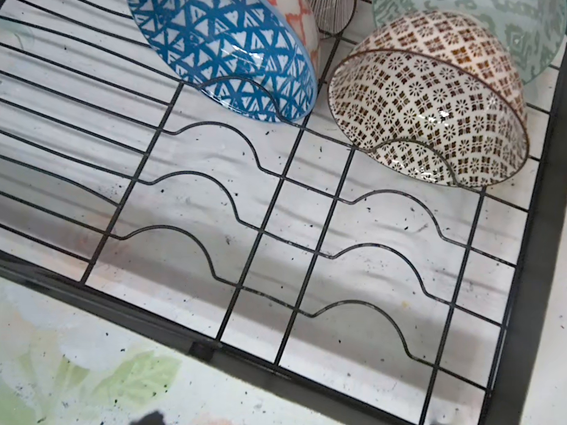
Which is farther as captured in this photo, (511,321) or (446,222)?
(446,222)

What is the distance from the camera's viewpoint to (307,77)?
26.7cm

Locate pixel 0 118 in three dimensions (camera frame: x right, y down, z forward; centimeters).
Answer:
(-19.5, -6.4, 34.2)

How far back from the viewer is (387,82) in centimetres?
25.9

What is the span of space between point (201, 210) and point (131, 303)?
0.070m

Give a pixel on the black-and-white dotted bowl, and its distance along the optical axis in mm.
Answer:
[430, 112], 265 mm

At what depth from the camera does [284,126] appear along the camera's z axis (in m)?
0.306

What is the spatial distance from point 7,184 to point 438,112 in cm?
30.0

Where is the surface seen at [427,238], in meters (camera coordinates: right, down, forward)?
(0.100, 0.017, 0.269)

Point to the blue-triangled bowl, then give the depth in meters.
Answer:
(221, 36), 0.297 meters

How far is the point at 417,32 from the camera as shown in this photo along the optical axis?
7.08 inches

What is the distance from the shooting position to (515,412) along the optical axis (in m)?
0.179

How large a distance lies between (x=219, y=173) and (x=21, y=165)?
135 mm

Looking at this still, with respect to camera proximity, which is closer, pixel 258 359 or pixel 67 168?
pixel 258 359

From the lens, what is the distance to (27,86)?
345 mm

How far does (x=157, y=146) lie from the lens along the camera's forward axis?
0.317 metres

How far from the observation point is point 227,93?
30.3 cm

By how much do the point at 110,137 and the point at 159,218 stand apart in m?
0.070
